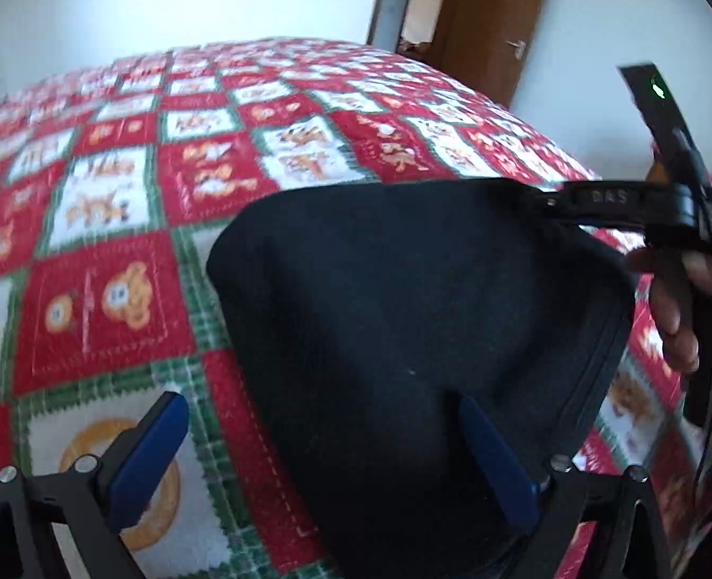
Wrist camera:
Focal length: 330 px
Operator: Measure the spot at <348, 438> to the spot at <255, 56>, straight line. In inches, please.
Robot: 33.4 in.
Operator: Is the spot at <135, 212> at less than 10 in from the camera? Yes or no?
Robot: Yes.
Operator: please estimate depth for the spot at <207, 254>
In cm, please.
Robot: 16.3 cm.
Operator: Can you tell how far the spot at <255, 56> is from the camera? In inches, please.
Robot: 24.5 in.
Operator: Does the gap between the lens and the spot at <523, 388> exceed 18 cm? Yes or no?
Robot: No.
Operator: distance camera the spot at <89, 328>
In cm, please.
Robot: 11.0 cm.
